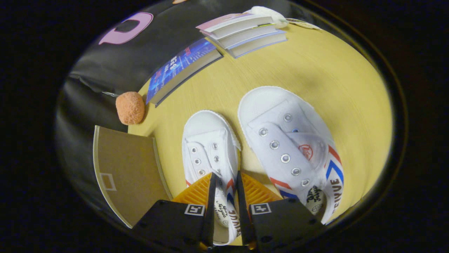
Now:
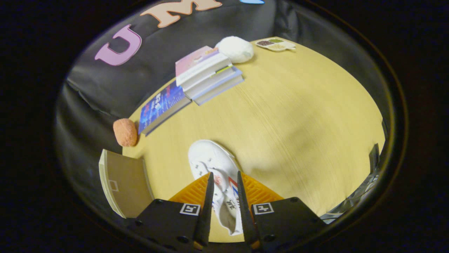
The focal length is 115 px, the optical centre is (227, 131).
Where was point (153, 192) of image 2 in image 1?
[166, 180]
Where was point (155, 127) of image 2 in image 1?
[170, 92]
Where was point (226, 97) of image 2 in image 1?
[272, 50]
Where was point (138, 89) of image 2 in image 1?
[147, 61]
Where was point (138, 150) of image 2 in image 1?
[146, 126]
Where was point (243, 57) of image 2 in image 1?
[279, 23]
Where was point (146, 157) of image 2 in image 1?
[157, 132]
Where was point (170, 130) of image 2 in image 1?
[193, 90]
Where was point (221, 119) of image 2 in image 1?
[276, 71]
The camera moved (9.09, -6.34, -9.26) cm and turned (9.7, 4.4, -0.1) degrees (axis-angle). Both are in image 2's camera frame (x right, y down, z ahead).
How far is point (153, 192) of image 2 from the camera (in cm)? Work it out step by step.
Same point in image 1: (166, 180)
Lens distortion: too large to triangulate
Depth by eye ≈ 27.6 cm
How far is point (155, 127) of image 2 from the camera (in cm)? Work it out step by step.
Same point in image 1: (170, 92)
Lens distortion: too large to triangulate
Depth by eye ≈ 38.6 cm
